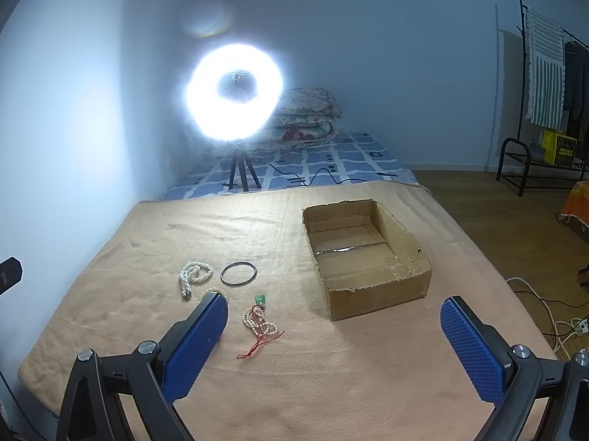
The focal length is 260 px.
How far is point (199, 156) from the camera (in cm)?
123.6
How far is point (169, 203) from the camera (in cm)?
74.7
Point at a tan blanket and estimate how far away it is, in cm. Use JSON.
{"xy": [375, 391], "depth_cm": 26.0}
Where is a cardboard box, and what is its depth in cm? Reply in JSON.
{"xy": [371, 263], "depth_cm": 46.9}
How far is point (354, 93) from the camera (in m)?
1.662
